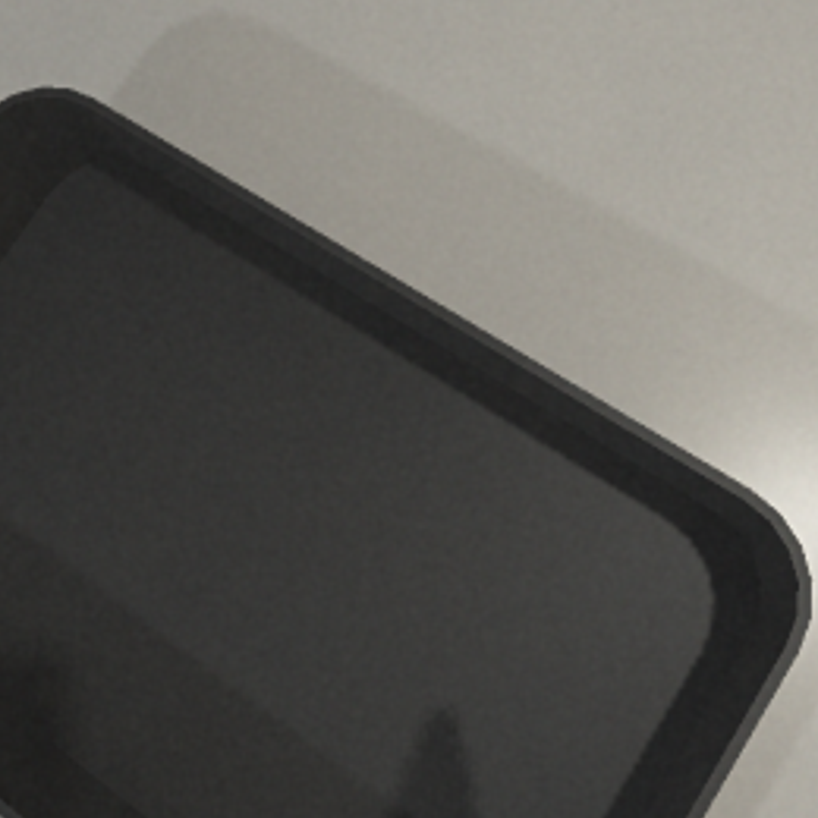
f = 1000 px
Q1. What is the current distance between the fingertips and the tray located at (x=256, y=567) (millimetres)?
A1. It's 181 millimetres.

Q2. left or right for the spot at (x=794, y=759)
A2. It's right for the spot at (x=794, y=759).

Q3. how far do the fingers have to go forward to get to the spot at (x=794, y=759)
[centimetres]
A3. Around 12.5 centimetres forward.

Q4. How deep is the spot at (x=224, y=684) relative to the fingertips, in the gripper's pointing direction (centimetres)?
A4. That'd be 15.3 centimetres.

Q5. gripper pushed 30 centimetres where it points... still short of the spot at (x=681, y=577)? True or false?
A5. False

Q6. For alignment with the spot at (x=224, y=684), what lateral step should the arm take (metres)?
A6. Approximately 0.046 metres left.

